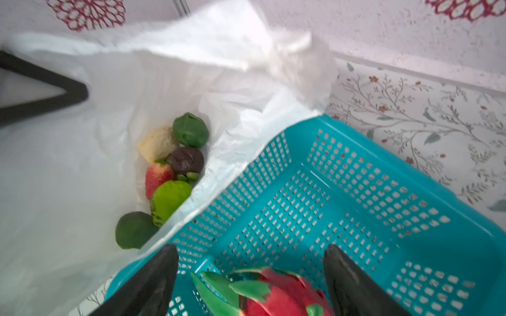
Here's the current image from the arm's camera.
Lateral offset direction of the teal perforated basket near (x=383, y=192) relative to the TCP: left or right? Right.
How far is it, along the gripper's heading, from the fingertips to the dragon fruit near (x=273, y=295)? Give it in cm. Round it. Roughly 4 cm.
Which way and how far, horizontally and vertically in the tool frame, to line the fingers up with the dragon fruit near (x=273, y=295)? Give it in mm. 24 mm to the right and 121 mm down.
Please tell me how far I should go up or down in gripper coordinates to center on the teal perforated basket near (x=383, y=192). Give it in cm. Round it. 5 cm down.
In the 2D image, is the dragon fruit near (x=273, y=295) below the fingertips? Yes.
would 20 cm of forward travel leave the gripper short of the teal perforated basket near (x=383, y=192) No.
